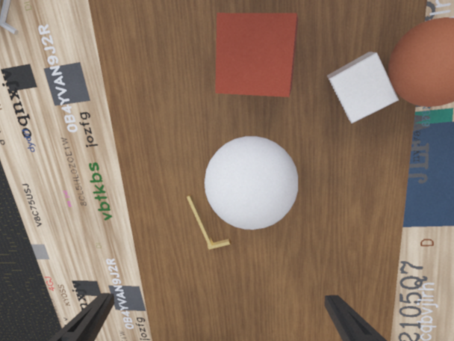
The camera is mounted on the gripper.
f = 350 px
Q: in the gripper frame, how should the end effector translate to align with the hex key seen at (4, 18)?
Move 15.0 centimetres to the left and 12.7 centimetres up.

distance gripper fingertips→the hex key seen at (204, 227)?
About 13.8 centimetres from the hex key seen at (204, 227).

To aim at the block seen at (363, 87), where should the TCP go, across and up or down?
Roughly 7.6 centimetres to the right and 7.8 centimetres up.

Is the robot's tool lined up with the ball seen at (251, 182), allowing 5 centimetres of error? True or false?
true

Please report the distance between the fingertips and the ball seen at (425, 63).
That's about 14.1 centimetres.

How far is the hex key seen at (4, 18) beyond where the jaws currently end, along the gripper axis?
Around 14.5 centimetres forward.

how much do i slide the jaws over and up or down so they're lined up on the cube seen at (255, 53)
About 1.8 centimetres to the right and 9.4 centimetres up.

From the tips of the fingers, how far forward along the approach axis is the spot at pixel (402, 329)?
The spot at pixel (402, 329) is 11.8 centimetres ahead.

